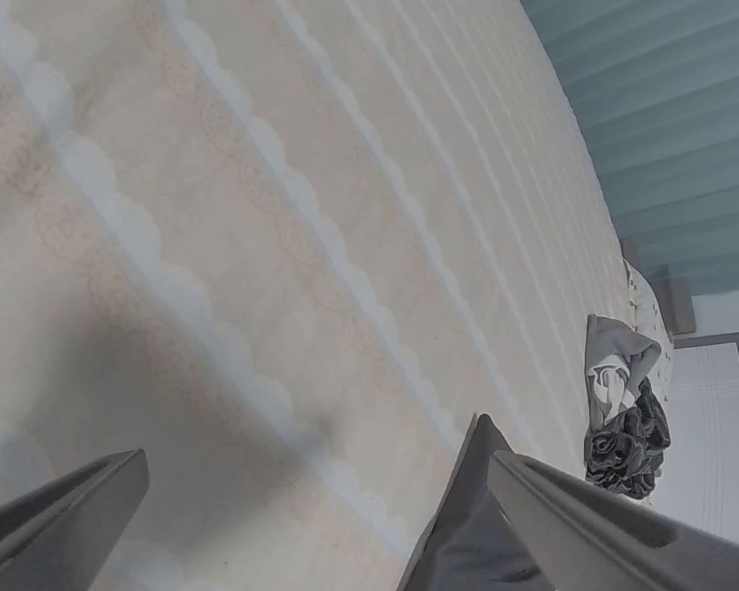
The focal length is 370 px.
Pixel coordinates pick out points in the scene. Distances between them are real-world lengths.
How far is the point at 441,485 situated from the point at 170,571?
0.570ft

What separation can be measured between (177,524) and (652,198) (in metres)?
1.823

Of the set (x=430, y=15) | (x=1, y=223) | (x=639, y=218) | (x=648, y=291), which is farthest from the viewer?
(x=639, y=218)

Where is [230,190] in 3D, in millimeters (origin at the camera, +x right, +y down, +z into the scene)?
(-57, -44, 144)

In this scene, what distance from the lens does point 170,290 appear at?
0.120 meters

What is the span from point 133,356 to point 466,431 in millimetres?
226

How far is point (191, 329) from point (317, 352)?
0.061 metres

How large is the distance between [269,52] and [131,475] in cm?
19.9

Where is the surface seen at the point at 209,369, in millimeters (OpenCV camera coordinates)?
(-58, 28, 127)

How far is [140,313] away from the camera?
0.363 feet

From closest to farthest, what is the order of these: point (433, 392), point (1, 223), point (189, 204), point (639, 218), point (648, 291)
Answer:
point (1, 223) < point (189, 204) < point (433, 392) < point (648, 291) < point (639, 218)

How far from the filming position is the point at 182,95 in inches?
5.11

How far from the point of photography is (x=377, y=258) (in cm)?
20.9

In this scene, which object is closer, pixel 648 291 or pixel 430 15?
pixel 430 15

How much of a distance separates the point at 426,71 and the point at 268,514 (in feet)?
1.102

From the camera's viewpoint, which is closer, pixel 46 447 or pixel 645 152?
pixel 46 447

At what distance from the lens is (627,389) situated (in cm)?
54.6

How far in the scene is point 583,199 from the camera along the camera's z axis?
78.8cm

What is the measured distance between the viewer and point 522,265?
380mm

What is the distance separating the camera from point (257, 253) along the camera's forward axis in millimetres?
151

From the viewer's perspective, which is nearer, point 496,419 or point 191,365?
point 191,365

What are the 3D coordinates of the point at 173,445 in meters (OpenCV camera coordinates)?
(-0.066, 0.053, 0.112)

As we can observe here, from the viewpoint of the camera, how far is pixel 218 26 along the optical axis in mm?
146
